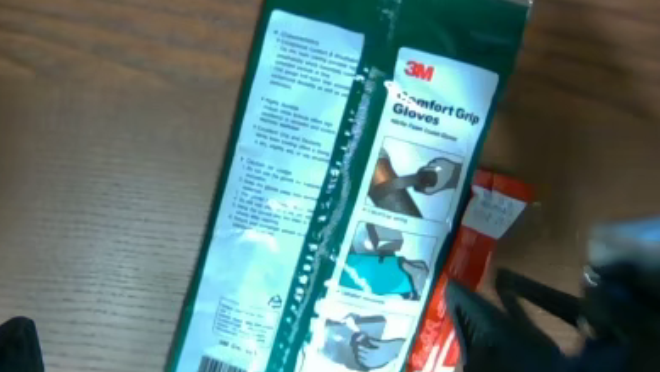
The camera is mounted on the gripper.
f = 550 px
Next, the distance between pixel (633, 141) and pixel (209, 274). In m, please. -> Roughly 0.258 m in a straight line.
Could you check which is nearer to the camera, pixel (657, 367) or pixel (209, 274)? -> Going with pixel (657, 367).
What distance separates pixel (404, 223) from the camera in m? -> I'd estimate 0.311 m.
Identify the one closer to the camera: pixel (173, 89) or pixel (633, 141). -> The nearer one is pixel (173, 89).
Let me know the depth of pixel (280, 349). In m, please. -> The depth is 0.316 m.
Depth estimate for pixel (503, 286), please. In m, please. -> Looks like 0.324 m.
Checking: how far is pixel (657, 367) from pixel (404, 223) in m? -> That's roughly 0.128 m.
